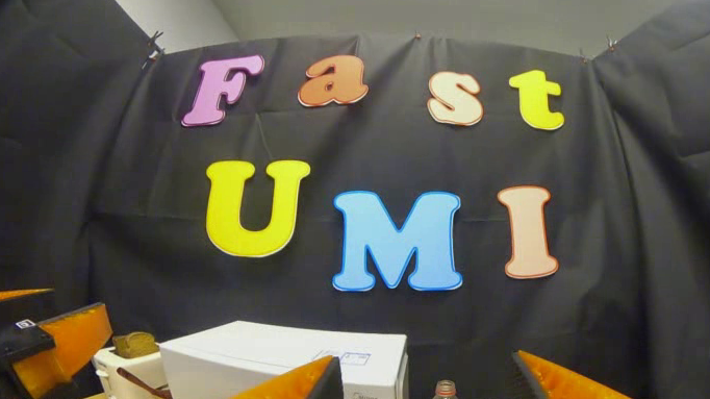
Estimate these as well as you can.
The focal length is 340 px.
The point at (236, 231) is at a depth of 98 cm.
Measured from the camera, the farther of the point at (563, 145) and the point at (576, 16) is the point at (576, 16).
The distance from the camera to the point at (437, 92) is 105 cm.
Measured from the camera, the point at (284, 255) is 95 cm away.
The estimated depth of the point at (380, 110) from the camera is 105 cm.
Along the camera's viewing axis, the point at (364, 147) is 102 cm out.
